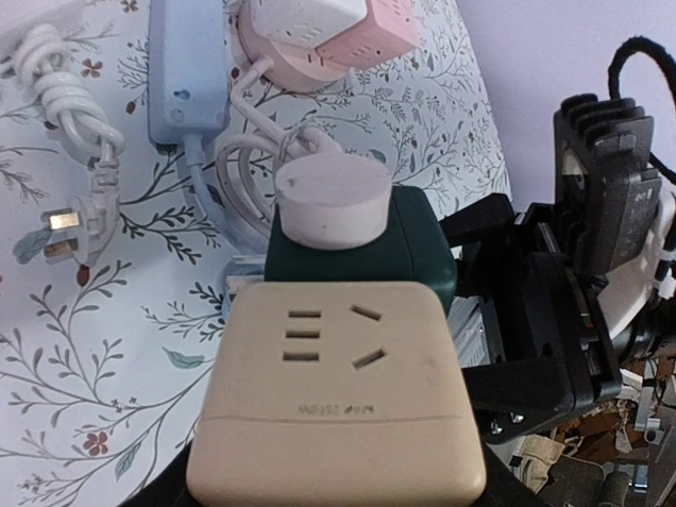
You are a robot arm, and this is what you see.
[request] Which one is closer up, the beige cube adapter at <336, 392> or the light blue power strip at <187, 72>?
[reply] the beige cube adapter
[request] Is the point at <205, 136> more remote from the camera than the point at <625, 321>? True or false?
[reply] true
[request] From where this photo was taken, how far away is the point at <175, 117>? (Unit: inches)
[reply] about 6.8 inches
[request] the point at <272, 331> further from lens than the point at <454, 306>
True or false?
[reply] false
